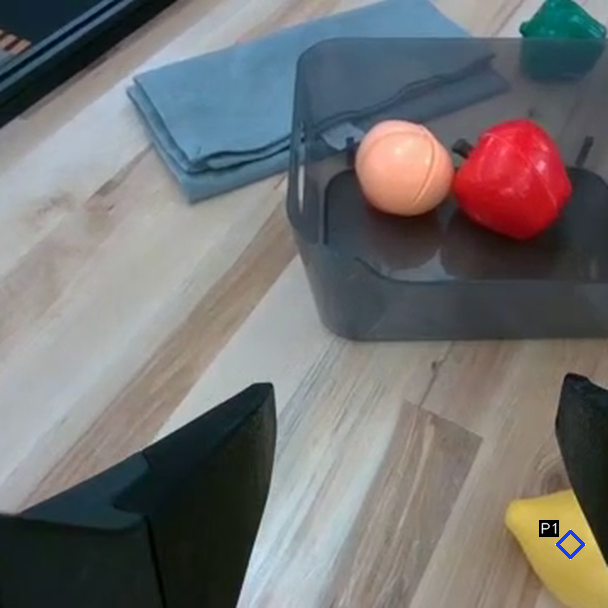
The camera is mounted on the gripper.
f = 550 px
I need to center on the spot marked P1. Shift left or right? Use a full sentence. In the photo, the spot marked P1 is found to the right of the gripper.
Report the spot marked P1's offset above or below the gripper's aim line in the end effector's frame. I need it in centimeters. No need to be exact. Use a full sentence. In the wrist camera image, the vertical offset of the spot marked P1 from the gripper's pointing line is 9cm down.
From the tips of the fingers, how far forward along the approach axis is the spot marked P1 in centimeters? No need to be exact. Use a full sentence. The forward distance from the fingertips along the approach axis to the spot marked P1 is 6cm.
